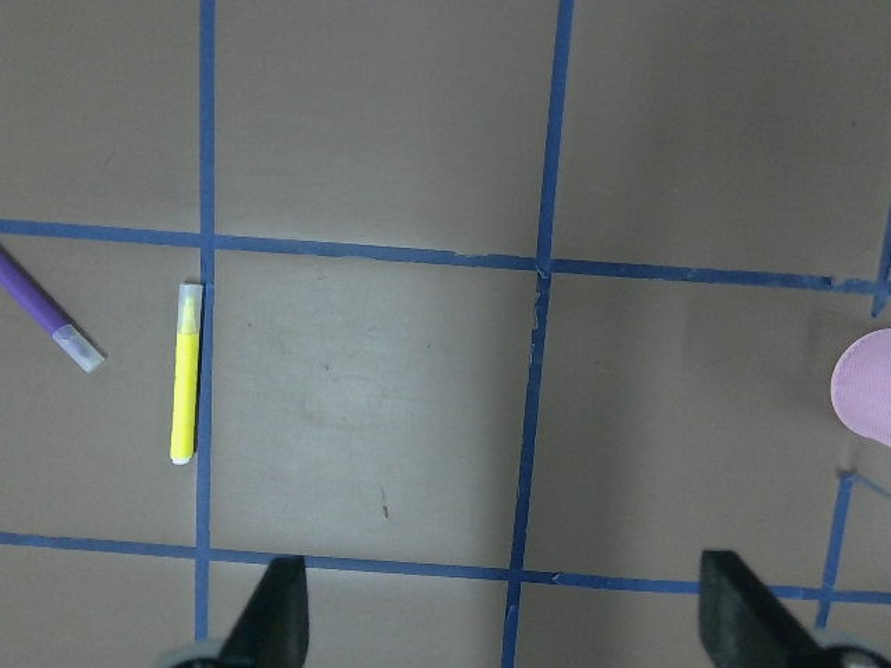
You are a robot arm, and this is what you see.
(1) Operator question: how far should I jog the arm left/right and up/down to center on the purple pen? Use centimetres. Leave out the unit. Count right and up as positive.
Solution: (-32.3, 6.2)
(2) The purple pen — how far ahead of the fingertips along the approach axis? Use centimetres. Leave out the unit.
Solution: 30.6
